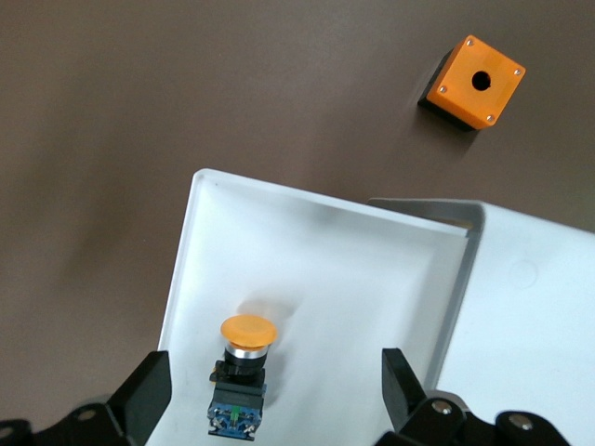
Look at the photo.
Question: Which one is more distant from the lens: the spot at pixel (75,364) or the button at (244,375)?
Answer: The more distant is the spot at pixel (75,364).

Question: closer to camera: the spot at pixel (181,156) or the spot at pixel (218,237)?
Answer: It's the spot at pixel (218,237).

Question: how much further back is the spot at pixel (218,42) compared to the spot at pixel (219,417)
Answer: That's about 20.9 cm.

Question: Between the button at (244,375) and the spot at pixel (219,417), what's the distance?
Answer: I'd say 3.3 cm.

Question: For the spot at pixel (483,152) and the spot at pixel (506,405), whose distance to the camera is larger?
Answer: I think the spot at pixel (483,152).

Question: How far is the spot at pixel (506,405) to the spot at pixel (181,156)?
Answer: roughly 42.1 cm

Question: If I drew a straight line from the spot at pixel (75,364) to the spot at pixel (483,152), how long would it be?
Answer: About 62.5 cm.

